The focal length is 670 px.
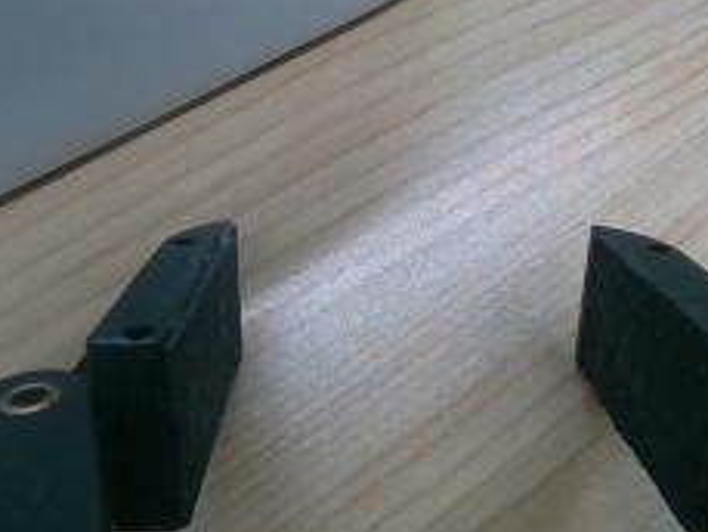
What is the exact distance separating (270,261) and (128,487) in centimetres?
5.4

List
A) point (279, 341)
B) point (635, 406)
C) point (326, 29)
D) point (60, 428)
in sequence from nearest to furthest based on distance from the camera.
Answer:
point (60, 428) < point (635, 406) < point (279, 341) < point (326, 29)

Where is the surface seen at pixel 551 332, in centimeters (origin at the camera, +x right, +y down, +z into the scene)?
(3.2, 1.1, 11.1)

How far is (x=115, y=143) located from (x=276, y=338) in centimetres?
5.2

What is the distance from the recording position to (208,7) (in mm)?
112

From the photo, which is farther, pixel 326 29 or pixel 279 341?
pixel 326 29

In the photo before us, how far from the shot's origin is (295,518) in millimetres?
97

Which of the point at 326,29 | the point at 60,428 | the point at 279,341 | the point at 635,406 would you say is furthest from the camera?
the point at 326,29

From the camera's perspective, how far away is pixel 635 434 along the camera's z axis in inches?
3.19

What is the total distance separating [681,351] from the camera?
72mm

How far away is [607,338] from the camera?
8.7cm

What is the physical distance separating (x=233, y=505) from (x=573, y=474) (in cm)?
5.0

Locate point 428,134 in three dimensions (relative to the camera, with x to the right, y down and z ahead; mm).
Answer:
(14, -26, 130)

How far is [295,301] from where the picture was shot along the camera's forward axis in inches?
4.44

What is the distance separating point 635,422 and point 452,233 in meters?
0.05

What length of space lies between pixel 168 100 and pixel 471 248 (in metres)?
0.06

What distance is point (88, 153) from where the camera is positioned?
0.13m

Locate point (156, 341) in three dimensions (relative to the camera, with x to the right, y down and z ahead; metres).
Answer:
(-0.019, 0.007, 0.065)

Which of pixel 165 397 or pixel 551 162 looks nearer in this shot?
pixel 165 397

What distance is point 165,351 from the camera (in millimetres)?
65

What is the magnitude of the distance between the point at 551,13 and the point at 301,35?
0.187ft

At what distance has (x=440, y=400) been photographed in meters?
0.10

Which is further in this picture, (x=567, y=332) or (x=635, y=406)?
(x=567, y=332)
